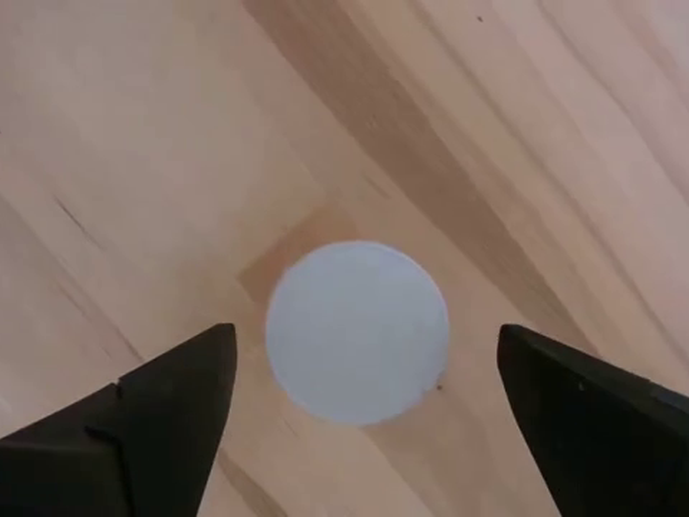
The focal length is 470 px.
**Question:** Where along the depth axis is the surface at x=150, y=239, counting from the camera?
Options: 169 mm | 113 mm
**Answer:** 169 mm

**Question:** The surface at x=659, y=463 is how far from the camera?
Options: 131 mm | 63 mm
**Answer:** 63 mm

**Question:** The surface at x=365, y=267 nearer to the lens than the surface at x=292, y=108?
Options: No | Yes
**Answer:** Yes

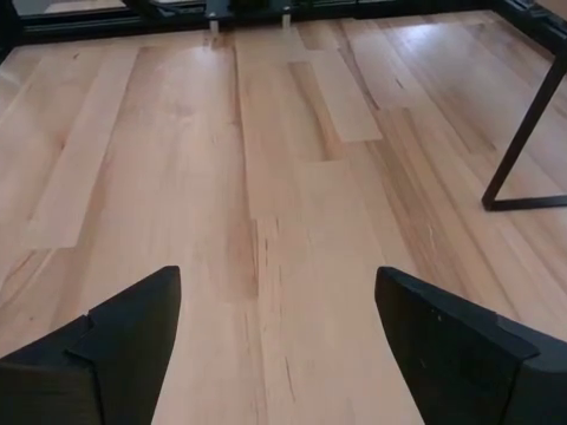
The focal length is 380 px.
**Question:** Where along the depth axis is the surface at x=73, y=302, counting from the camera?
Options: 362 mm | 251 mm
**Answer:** 251 mm

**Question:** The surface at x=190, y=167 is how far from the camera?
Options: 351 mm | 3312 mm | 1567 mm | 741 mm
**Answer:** 351 mm

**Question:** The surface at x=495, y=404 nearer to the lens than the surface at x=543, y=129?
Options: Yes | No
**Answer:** Yes

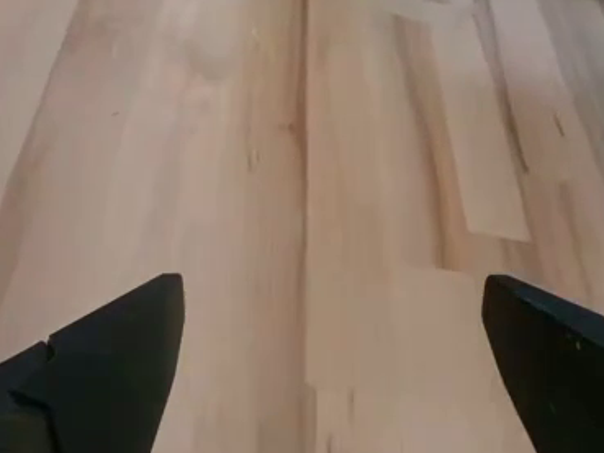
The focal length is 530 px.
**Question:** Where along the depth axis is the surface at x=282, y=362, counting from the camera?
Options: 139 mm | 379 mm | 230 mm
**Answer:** 230 mm

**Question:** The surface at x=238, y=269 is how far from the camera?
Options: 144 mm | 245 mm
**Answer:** 245 mm

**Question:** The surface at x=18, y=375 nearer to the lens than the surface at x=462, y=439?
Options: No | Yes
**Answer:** Yes

